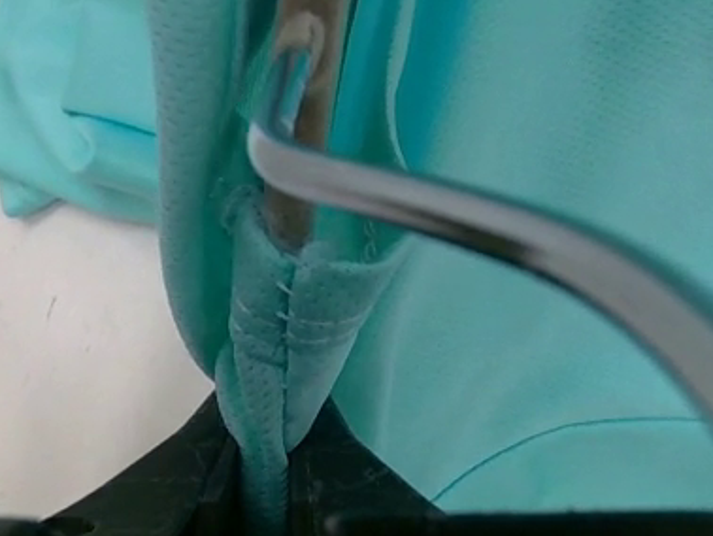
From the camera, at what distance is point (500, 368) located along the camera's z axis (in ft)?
0.68

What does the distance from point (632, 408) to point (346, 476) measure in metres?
0.15

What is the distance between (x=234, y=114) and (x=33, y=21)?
0.25m

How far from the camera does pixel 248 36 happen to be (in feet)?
0.29

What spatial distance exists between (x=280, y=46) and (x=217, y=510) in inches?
2.11

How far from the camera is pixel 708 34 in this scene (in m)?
0.17

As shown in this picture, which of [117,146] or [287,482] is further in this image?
[117,146]

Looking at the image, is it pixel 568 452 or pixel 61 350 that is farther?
pixel 61 350

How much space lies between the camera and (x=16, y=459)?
1.008 ft

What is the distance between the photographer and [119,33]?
9.71 inches

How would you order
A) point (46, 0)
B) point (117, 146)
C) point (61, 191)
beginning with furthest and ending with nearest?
point (46, 0), point (61, 191), point (117, 146)

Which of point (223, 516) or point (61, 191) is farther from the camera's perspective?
point (61, 191)

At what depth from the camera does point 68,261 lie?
0.29 meters

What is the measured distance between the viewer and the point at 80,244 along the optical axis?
0.29 meters

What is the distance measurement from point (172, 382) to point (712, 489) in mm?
183

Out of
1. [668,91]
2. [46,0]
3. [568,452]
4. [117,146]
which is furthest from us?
[46,0]

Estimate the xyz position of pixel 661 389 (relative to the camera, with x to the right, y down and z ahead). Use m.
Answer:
(0.086, 0.035, 0.214)

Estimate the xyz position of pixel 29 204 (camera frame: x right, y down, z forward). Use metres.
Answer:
(-0.134, -0.026, 0.294)

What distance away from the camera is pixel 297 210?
0.09m

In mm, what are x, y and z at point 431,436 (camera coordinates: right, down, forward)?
(21, 47, 207)

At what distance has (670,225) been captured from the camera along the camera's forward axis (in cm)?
19.9

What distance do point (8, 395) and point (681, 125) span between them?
0.28 metres
